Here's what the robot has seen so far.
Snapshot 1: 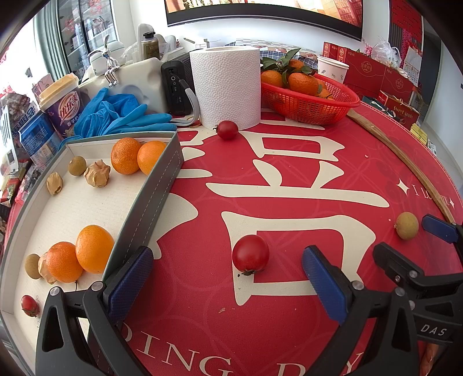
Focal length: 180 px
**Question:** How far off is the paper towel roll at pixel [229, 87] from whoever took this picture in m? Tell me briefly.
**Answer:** It's roughly 0.157 m from the lens.

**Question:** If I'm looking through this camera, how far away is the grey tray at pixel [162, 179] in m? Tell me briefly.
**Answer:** Its depth is about 0.133 m.

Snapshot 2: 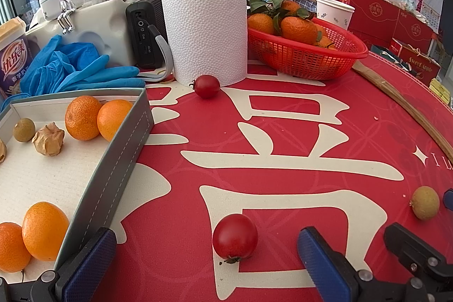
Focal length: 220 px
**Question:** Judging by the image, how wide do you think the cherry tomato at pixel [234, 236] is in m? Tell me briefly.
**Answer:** It measures about 0.023 m.

